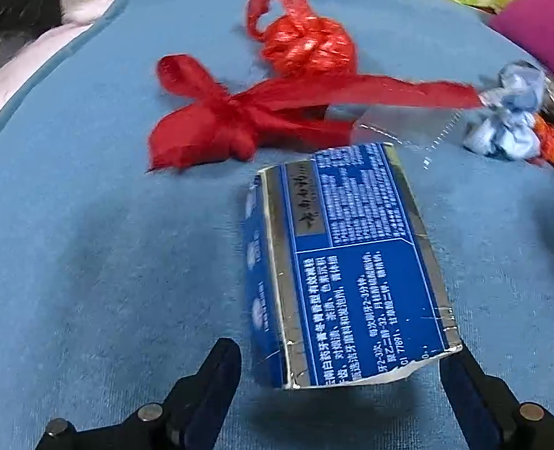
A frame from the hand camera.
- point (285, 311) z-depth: 0.11 m
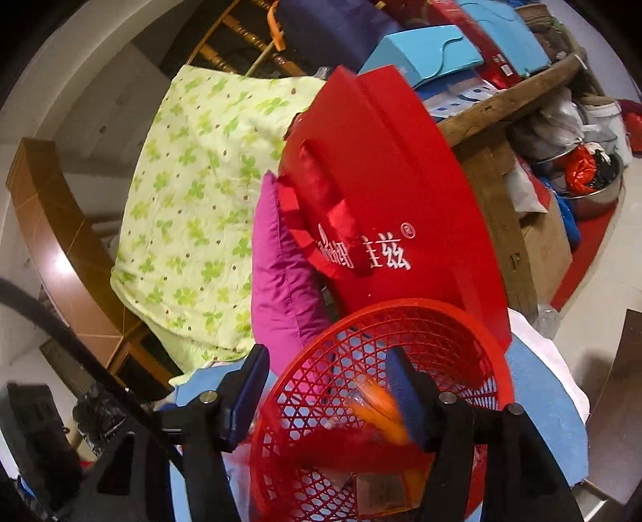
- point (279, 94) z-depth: 0.53 m
